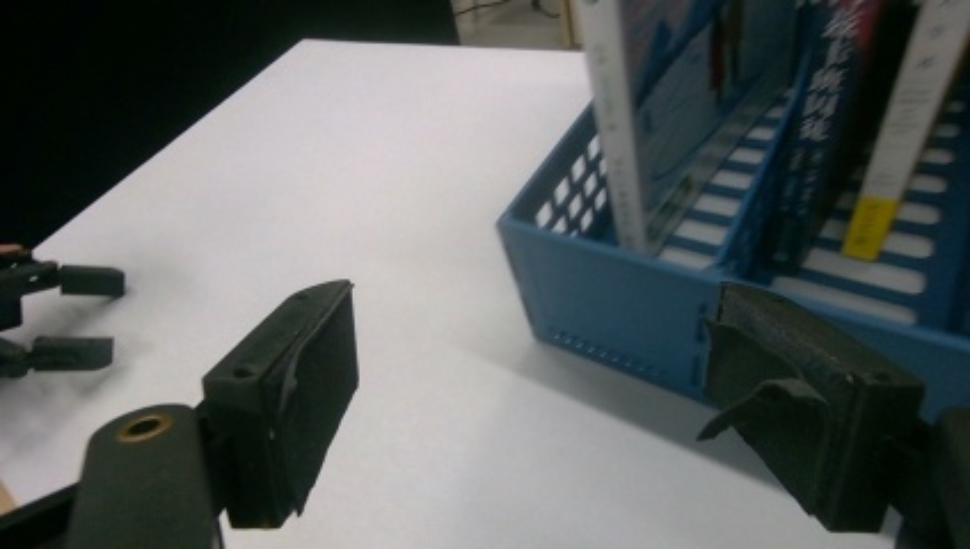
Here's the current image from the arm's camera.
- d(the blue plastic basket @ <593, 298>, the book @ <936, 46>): 0.143 m.
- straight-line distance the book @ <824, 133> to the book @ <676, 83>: 0.071 m.
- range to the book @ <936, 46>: 0.167 m.
